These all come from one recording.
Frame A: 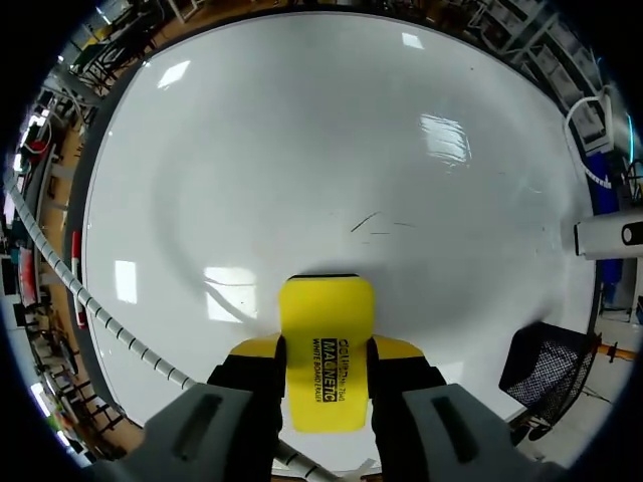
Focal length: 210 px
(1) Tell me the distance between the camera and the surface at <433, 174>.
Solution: 0.144 m.
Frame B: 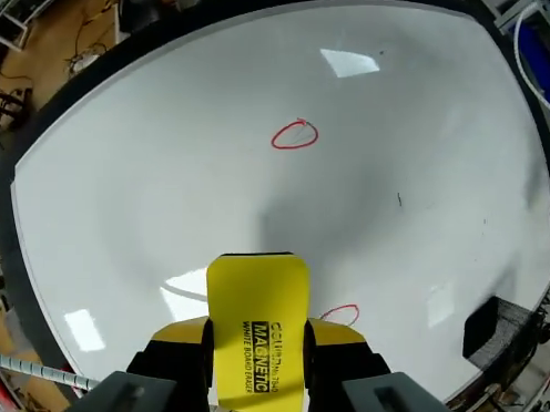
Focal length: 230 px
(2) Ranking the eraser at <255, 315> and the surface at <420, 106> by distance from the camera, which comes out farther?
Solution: The surface at <420, 106>.
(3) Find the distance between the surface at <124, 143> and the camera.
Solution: 0.184 m.
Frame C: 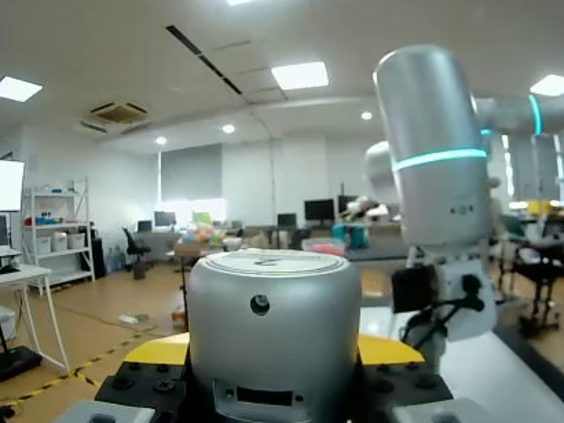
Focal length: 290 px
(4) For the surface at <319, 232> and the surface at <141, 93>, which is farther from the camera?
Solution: The surface at <319, 232>.
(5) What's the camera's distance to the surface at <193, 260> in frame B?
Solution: 0.183 m.
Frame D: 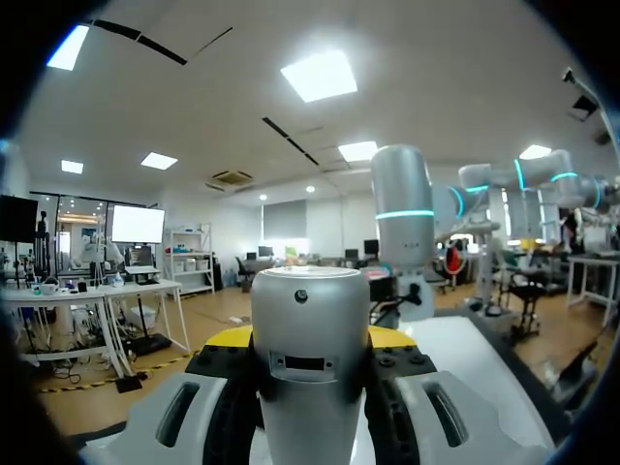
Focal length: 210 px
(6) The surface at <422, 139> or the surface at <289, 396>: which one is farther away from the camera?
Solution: The surface at <422, 139>.
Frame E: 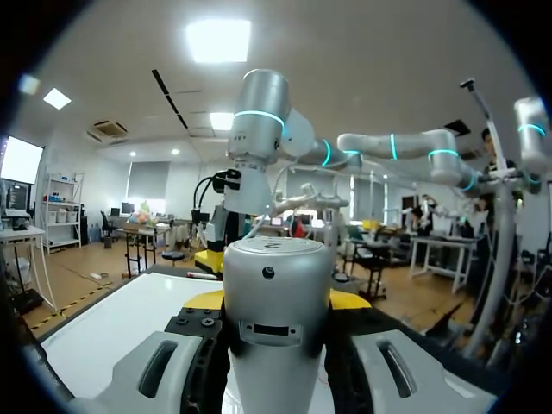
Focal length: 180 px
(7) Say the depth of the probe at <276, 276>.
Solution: 0.066 m.
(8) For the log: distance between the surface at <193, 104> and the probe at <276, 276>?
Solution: 3.104 m.
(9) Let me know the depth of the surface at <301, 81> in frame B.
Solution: 0.190 m.
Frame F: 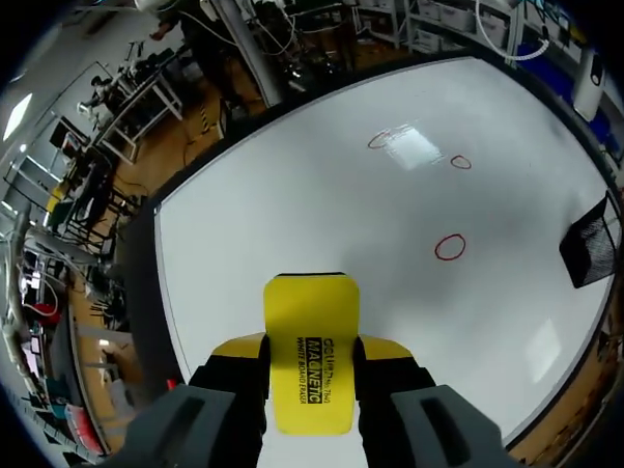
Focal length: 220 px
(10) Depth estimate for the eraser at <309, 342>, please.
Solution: 0.094 m.
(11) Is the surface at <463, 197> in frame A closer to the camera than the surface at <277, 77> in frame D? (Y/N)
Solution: Y.
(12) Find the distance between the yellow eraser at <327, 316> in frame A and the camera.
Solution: 0.099 m.
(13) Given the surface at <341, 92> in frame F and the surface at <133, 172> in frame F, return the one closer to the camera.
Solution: The surface at <341, 92> in frame F.
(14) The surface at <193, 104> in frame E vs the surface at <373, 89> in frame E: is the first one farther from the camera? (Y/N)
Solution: Y.
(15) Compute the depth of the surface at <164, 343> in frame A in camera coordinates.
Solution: 0.132 m.
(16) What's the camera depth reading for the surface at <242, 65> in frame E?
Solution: 1.548 m.
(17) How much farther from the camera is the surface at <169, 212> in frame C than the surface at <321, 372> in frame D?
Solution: 5.313 m.
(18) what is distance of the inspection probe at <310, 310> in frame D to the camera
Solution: 0.069 m.
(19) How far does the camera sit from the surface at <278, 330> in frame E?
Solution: 0.066 m.
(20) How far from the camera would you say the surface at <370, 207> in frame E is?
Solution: 4.520 m.
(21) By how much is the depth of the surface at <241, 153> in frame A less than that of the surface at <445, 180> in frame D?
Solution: 3.976 m.
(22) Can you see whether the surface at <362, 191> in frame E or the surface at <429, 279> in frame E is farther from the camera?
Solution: The surface at <362, 191> in frame E.
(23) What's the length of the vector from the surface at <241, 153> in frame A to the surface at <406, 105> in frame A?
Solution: 0.147 m.
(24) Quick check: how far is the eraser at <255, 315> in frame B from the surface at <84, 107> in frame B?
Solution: 0.278 m.
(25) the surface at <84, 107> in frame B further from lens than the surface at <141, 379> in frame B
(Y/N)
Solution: Y.
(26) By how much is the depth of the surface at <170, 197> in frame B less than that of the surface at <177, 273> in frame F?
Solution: 0.088 m.
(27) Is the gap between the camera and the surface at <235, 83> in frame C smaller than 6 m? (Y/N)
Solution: Y.
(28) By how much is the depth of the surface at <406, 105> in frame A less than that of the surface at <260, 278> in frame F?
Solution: 0.088 m.
